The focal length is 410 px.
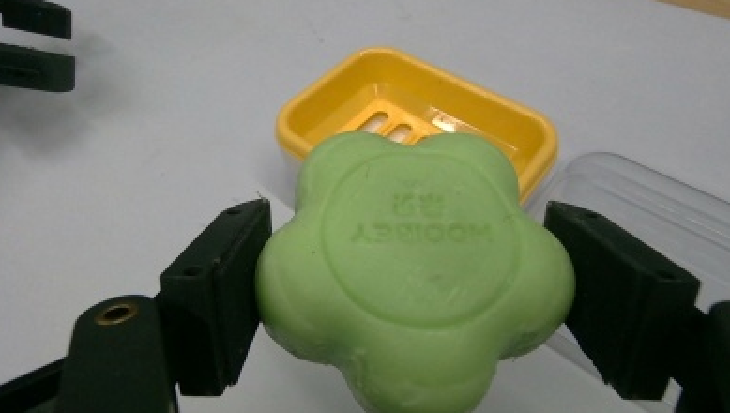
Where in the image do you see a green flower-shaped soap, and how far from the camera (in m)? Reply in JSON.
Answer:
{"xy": [415, 269], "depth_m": 0.069}

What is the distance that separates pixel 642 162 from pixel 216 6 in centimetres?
34.3

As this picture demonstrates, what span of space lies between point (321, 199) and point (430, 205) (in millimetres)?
20

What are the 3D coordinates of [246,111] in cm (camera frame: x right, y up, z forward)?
(-7.9, 6.3, 27.5)

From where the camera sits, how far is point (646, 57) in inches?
10.85

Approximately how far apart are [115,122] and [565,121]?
0.966 feet

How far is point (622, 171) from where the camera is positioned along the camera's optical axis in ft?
0.730

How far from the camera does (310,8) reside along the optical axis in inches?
13.35

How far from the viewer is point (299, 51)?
12.12 inches

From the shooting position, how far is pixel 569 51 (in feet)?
0.932

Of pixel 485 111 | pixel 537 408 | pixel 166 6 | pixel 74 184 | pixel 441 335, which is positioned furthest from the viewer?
pixel 166 6

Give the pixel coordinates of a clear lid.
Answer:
(659, 207)

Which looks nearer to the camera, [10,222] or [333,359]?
[333,359]

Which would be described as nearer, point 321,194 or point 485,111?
point 321,194

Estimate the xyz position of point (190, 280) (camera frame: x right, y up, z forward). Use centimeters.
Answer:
(-2.8, -1.2, 6.5)

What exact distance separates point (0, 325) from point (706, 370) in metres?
0.272

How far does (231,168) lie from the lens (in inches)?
9.73

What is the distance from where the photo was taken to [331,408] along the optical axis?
16.7 cm

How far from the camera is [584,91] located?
0.261 meters

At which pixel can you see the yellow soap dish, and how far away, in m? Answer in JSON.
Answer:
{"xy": [321, 106], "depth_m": 0.238}
